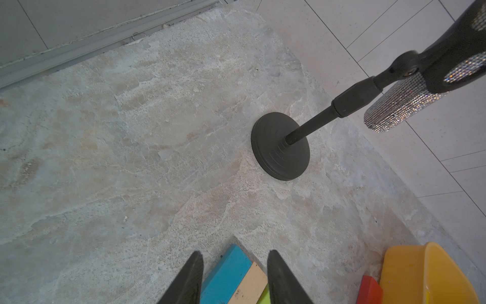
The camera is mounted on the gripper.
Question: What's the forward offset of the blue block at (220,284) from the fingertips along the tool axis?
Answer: ~4.3 centimetres

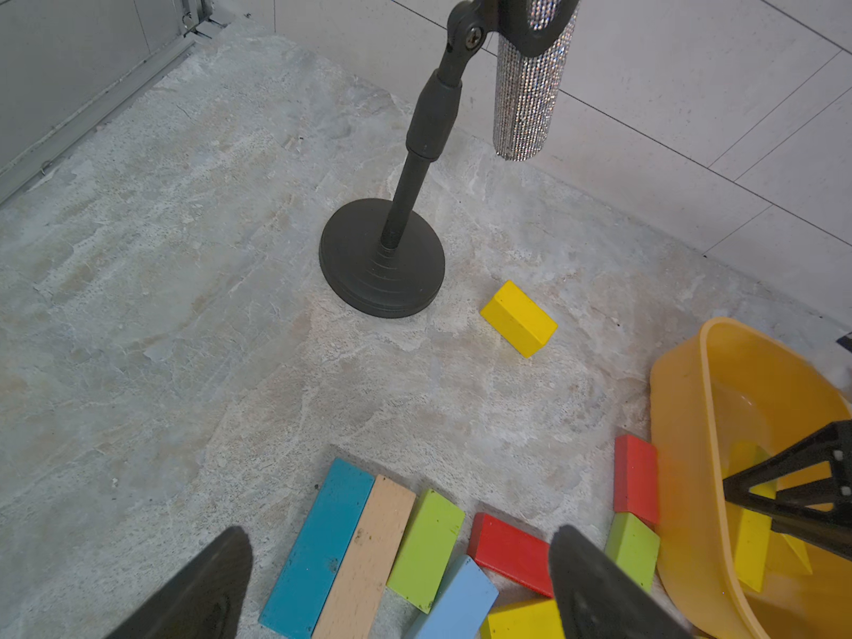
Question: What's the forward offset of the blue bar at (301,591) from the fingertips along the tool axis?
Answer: ~5.1 centimetres

